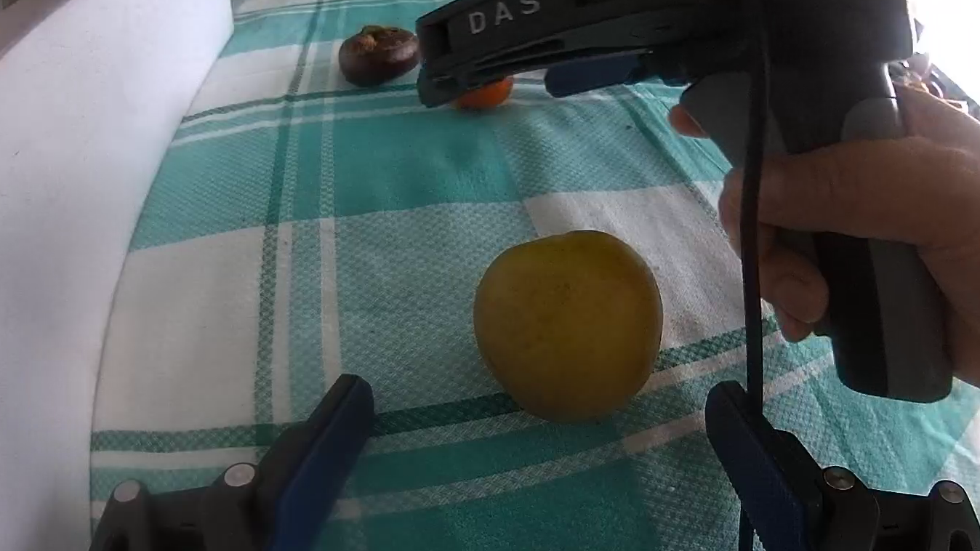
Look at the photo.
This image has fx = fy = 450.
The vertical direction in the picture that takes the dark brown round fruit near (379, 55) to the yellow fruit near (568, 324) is down.
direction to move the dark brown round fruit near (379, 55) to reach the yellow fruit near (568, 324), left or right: right
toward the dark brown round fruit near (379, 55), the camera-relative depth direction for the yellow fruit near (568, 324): farther
